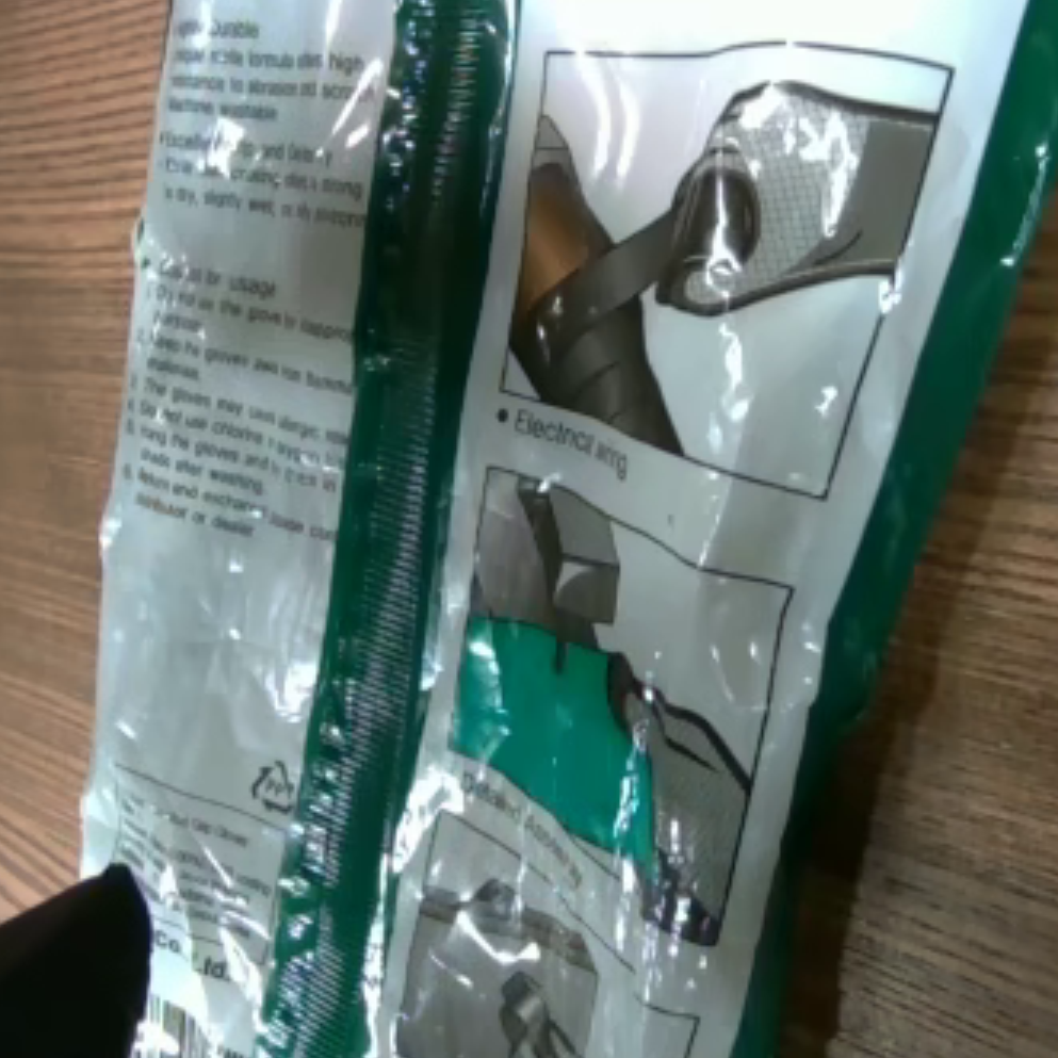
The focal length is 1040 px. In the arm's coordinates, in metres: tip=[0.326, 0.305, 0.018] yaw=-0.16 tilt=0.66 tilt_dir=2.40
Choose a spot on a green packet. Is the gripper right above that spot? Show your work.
Green packet: pixel (717, 171)
Going straight down, the gripper lands at: (708, 889)
Gap right in the picture ~ -0.001 m
Gap up in the picture ~ 0.071 m
Picture right, in the arm's axes = (cos(yaw), sin(yaw)) = (cos(-0.16), sin(-0.16)) = (0.987, -0.159)
Picture up, in the arm's axes = (-sin(yaw), cos(yaw)) = (0.159, 0.987)
Move = gap right * picture right + gap up * picture up = -0.001 * (0.987, -0.159) + 0.071 * (0.159, 0.987) = (0.010, 0.070) m
Goal = tip + move = (0.326, 0.305) + (0.010, 0.070) = (0.336, 0.375) m
Distance to move = sqrt(0.010**2 + 0.070**2) = 0.071 m
Lined up (within 0.02 m)? 0.071 >= 0.02, so no
